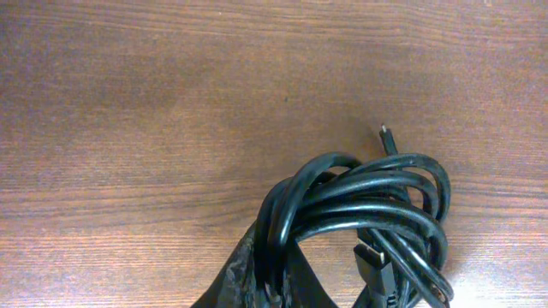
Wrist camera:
(1) Find the desk. Give the pixel, then the depth in cm.
Solution: <171, 85>, 24.1 cm
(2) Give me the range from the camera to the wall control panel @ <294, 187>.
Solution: wall control panel not found
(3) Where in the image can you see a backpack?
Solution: no backpack in this image
